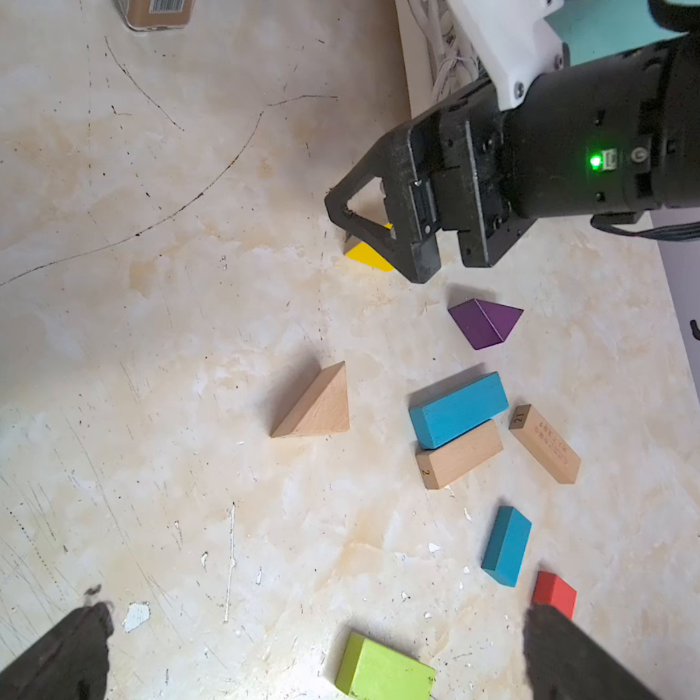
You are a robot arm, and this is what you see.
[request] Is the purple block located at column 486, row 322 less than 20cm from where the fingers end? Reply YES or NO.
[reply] NO.
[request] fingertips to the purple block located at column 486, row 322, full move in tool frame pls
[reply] 14.0cm right; 3.0cm down; 26.6cm forward.
